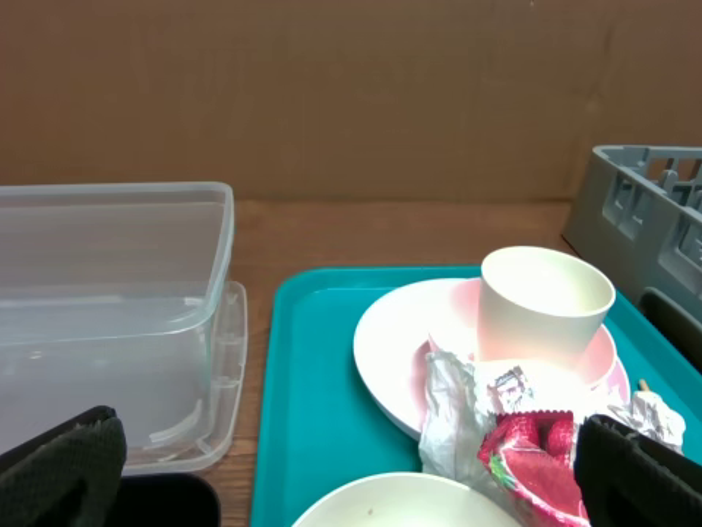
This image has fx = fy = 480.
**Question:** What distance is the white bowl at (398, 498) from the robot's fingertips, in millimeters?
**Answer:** Approximately 145 millimeters

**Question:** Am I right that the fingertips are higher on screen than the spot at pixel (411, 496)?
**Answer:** Yes

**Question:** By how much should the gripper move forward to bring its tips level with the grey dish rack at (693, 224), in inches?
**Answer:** Approximately 10.5 inches

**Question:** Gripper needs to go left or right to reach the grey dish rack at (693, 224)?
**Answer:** Right

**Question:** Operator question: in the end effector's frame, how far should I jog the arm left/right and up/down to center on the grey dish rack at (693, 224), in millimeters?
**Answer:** 262 millimeters to the right / 59 millimeters down

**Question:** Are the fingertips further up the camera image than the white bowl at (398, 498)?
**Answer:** Yes

